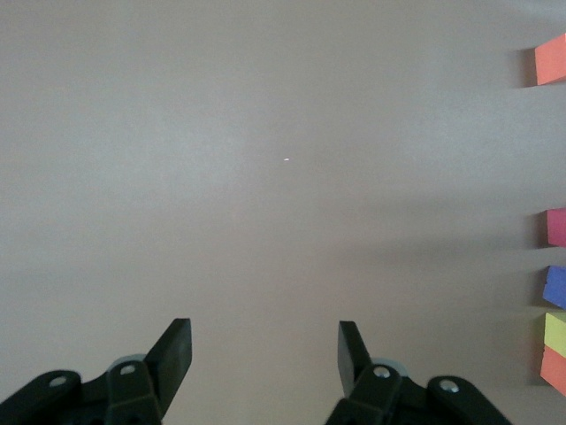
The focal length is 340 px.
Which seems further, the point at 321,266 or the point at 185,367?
the point at 321,266

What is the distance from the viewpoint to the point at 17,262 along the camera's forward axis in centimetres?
62.7

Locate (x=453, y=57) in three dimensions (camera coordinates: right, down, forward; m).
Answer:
(0.277, -0.263, 0.562)

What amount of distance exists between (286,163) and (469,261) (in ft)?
1.198

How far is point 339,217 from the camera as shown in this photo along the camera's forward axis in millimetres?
599

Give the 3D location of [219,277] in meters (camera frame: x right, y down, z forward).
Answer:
(-0.119, 0.111, 0.618)

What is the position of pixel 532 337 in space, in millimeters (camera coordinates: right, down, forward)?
(446, 219, 613)

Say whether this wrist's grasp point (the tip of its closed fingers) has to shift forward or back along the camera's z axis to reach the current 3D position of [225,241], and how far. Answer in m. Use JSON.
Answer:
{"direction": "forward", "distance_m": 0.446}

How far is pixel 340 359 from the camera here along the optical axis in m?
0.152

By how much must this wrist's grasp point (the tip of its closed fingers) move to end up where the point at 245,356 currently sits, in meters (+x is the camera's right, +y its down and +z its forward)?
(-0.065, 0.198, 0.470)

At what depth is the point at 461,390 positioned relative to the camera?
10.0cm

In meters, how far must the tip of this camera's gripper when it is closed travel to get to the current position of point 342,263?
0.458

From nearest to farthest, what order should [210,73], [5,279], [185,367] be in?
[185,367] < [210,73] < [5,279]

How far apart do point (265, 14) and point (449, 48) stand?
0.309m

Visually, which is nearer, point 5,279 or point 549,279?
point 549,279

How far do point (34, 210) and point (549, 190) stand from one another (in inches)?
35.80

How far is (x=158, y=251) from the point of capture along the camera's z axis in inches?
24.26

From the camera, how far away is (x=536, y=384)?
2.044 feet

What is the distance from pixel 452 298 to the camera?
1.997ft

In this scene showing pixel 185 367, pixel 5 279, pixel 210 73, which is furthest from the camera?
pixel 5 279

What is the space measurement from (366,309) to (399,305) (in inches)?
2.31

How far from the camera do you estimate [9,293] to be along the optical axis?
2.083ft

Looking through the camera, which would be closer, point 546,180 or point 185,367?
point 185,367

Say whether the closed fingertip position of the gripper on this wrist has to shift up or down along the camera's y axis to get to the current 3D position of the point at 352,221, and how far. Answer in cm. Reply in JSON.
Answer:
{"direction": "up", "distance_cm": 5.2}

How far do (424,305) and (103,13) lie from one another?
0.750m

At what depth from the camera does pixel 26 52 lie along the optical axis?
58.3 centimetres

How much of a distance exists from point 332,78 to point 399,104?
0.121m
